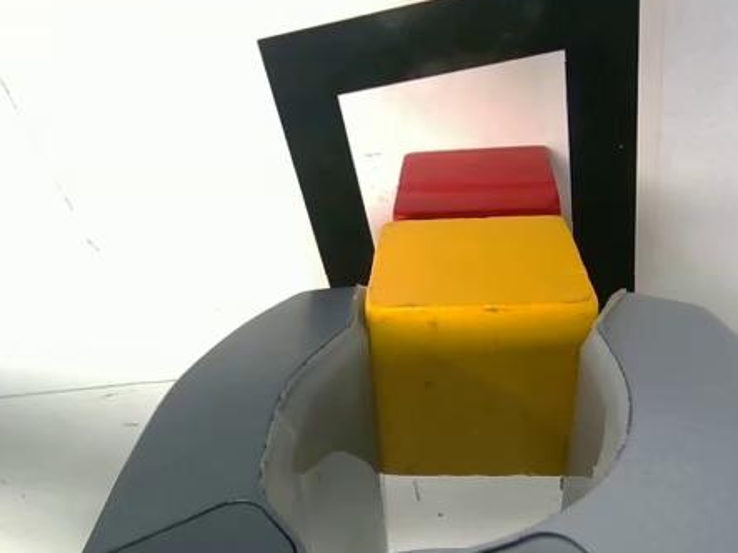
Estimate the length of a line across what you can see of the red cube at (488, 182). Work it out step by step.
True span: about 3.9 cm
Edge pixels: (399, 185), (555, 180)
Span in the image = sqrt((555 - 399)^2 + (185 - 180)^2) = 156 px
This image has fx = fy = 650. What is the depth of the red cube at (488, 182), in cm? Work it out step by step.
Depth = focal length * true span / span in the image = 650 * 3.9 / 156 = 16.2 cm
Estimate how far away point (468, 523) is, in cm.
28.6
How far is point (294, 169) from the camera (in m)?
0.20
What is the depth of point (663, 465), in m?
0.07
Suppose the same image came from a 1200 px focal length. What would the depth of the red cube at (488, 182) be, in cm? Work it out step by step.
Depth = focal length * true span / span in the image = 1200 * 3.9 / 156 = 30.0 cm
